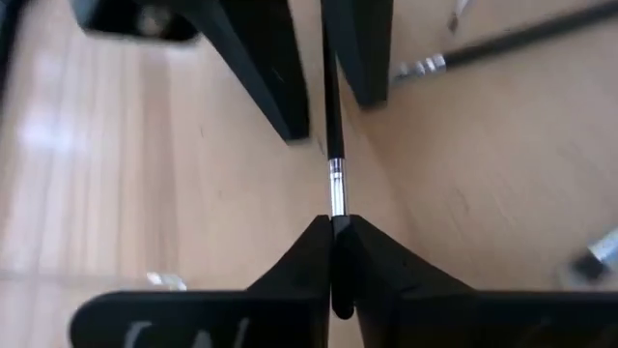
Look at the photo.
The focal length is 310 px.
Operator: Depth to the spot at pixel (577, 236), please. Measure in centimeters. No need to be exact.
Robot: 9 centimeters
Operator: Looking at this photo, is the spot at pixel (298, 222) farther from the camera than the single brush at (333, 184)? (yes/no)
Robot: Yes
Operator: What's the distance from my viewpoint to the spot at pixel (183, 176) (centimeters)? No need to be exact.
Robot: 18 centimeters
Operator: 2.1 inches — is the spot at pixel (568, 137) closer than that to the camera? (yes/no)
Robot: No
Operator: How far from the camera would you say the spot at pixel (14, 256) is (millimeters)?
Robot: 247 millimeters
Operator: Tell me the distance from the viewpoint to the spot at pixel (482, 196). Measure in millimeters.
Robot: 105 millimeters
